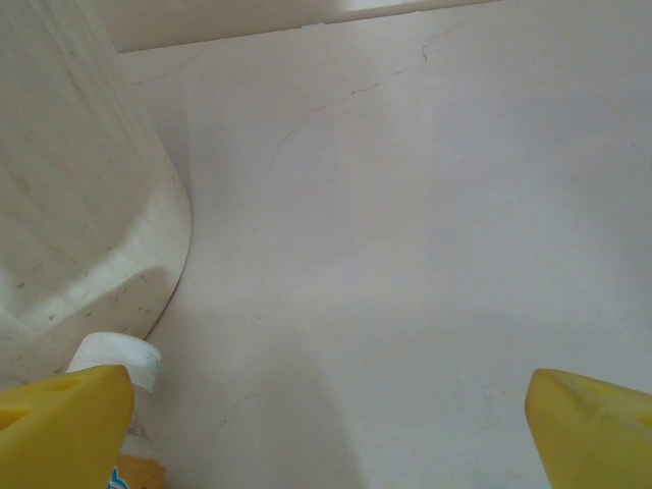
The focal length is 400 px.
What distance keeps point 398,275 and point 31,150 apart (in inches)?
5.82

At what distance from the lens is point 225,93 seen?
0.319 meters

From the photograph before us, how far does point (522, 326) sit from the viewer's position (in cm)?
16.3

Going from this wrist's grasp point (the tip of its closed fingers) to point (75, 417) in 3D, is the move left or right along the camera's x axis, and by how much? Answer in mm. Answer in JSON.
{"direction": "left", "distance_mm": 48}

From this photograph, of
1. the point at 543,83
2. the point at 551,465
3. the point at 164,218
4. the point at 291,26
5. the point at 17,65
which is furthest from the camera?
the point at 291,26

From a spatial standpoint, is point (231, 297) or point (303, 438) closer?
point (303, 438)

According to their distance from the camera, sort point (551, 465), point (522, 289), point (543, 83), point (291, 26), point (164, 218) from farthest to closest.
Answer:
point (291, 26)
point (543, 83)
point (164, 218)
point (522, 289)
point (551, 465)

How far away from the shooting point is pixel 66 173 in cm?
13.3

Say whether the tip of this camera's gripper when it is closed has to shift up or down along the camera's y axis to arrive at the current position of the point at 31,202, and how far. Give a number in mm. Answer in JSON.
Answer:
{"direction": "up", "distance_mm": 47}

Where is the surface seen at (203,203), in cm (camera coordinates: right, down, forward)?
(-7.3, -2.5, 24.2)

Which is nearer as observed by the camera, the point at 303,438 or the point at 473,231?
the point at 303,438

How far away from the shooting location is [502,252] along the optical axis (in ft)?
0.611

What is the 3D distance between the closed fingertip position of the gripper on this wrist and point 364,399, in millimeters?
69

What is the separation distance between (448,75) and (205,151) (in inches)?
7.09

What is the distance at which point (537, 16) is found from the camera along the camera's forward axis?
311mm

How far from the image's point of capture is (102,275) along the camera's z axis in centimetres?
15.8

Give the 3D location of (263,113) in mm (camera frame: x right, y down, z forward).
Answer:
(-44, -95, 291)

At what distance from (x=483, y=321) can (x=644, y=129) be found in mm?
158

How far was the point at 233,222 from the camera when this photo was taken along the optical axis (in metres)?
0.228

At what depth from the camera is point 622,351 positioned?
15.0cm

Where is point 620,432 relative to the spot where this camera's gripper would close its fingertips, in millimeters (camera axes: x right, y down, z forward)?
(48, -2, -28)

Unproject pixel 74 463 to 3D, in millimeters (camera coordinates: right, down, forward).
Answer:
(-47, 41, 75)

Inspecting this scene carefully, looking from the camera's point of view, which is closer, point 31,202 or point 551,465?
point 551,465

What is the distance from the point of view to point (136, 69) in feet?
1.237

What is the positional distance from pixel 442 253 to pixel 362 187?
2.47 inches

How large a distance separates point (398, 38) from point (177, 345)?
287mm

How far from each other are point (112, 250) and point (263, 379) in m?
0.081
